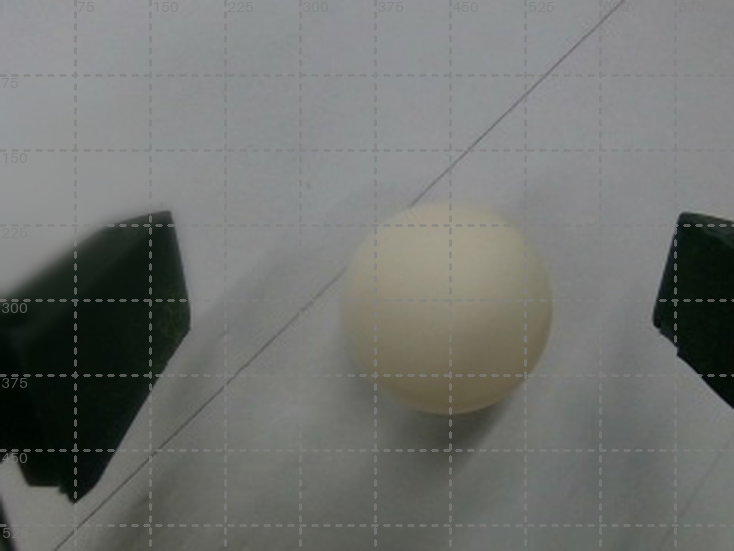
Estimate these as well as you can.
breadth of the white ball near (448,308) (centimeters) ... 3.8
